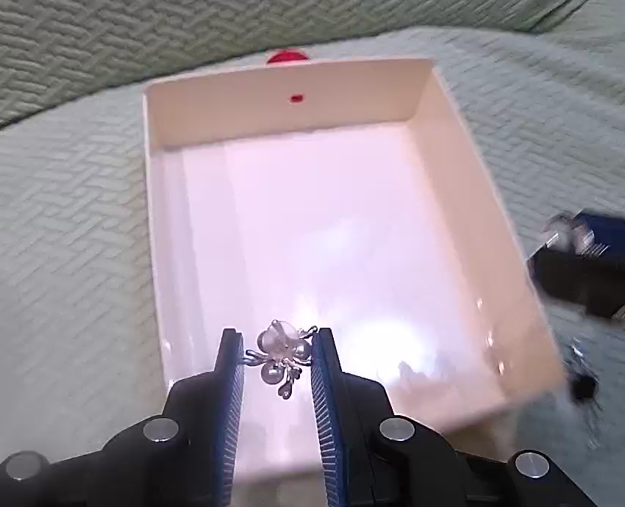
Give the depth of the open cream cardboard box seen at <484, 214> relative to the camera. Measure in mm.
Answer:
229 mm.
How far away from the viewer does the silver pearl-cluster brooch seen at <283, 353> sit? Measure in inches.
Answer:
8.6 in.
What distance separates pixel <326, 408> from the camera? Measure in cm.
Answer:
9.3 cm.
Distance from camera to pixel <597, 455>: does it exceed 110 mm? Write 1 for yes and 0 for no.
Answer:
1
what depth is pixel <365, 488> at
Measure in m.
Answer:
0.071 m.
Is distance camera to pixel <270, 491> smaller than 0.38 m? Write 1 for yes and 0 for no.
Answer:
1
